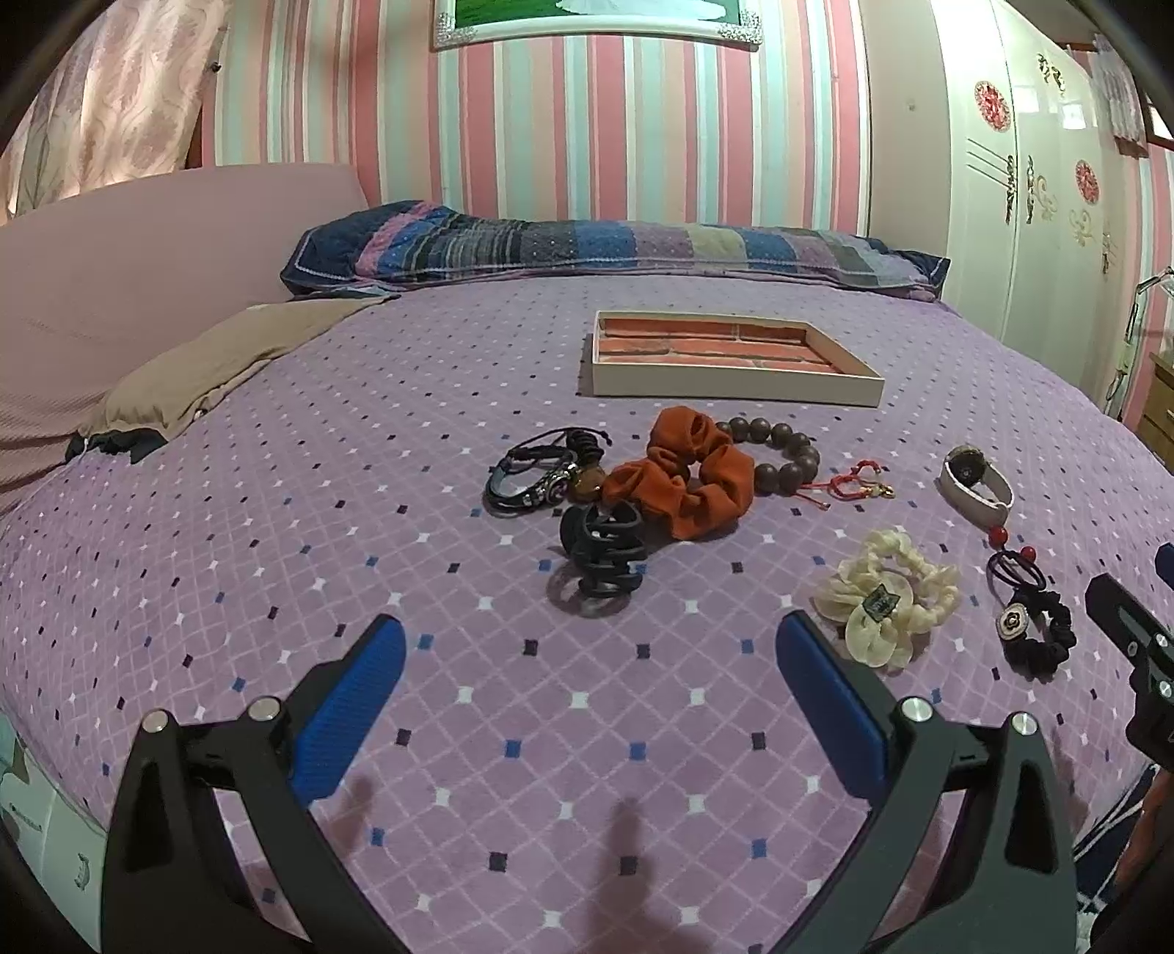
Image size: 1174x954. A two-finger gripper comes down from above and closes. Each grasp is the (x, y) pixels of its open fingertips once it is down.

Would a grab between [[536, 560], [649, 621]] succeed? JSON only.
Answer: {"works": false, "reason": "slips"}

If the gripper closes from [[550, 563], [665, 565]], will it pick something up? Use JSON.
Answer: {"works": true}

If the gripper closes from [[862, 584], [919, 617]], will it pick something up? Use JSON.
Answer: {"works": false, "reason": "too_narrow"}

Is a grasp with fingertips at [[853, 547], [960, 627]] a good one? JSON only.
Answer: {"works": true}

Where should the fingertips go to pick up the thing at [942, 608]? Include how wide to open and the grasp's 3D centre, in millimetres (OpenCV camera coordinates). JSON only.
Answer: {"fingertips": [[827, 562], [953, 639]], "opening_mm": 90, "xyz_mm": [164, 65, 199]}

